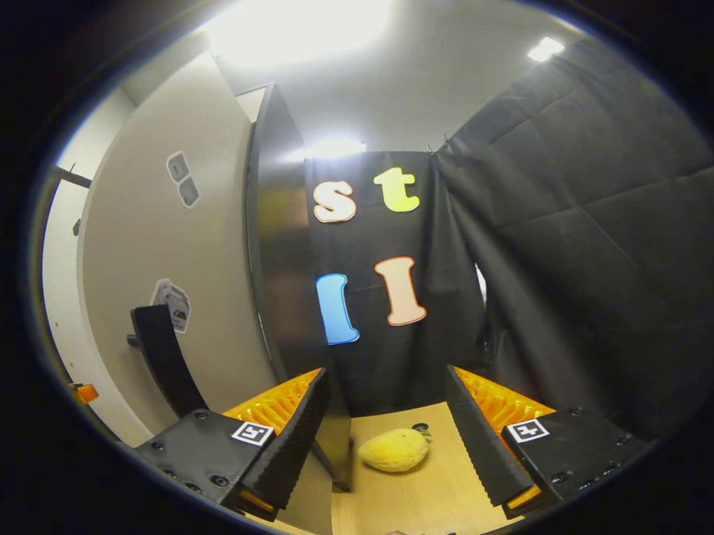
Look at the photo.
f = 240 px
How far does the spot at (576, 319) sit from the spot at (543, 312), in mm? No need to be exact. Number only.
141
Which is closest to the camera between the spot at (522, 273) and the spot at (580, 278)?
spot at (580, 278)
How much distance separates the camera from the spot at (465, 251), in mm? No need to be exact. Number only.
971
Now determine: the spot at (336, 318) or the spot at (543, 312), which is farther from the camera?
spot at (336, 318)
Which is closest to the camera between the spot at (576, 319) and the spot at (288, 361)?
spot at (288, 361)
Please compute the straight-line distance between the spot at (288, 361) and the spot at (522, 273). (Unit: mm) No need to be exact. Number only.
754
